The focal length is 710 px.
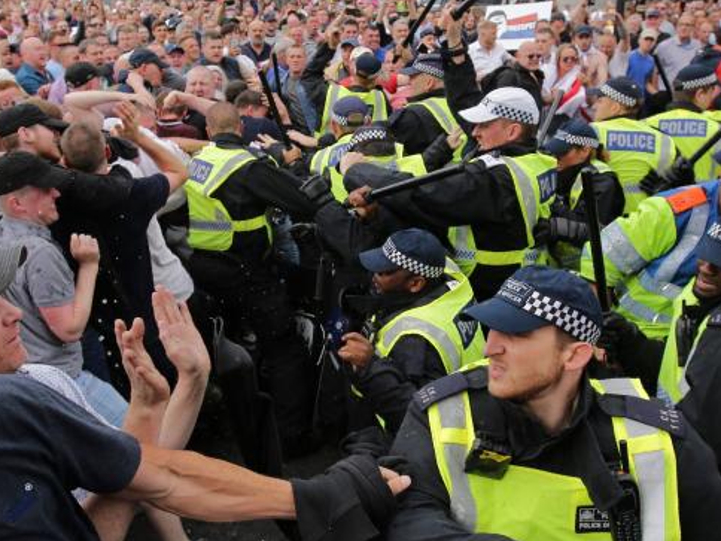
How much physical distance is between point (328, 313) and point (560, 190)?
5.68 ft

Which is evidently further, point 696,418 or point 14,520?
point 696,418

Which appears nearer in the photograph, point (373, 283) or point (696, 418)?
point (696, 418)

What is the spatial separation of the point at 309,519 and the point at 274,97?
652 centimetres

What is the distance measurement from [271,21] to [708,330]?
1523cm

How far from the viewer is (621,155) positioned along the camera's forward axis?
17.3 ft

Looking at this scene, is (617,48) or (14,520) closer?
(14,520)

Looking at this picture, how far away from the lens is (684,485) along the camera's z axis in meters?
2.05

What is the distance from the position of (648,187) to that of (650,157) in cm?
21

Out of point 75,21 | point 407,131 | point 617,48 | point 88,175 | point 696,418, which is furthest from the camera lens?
point 75,21

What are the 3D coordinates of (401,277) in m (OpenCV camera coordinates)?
(0.18, 0.03, 3.31)

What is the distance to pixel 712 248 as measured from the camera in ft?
9.45

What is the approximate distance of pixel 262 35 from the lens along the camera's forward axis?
10.6m

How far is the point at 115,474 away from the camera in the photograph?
1.64 metres

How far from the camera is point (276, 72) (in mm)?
8675

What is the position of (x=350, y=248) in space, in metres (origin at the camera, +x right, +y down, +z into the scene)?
(-0.07, -0.14, 4.32)

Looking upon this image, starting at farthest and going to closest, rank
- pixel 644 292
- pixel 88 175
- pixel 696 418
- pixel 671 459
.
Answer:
1. pixel 644 292
2. pixel 88 175
3. pixel 696 418
4. pixel 671 459

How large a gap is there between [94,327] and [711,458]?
275 cm

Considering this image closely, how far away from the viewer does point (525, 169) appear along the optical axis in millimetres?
4304

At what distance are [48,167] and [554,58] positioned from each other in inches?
297

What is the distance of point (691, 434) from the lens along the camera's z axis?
2.12 metres

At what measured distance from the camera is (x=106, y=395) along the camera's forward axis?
9.94ft

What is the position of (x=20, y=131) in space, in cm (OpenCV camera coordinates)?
(-184, -75, 368)
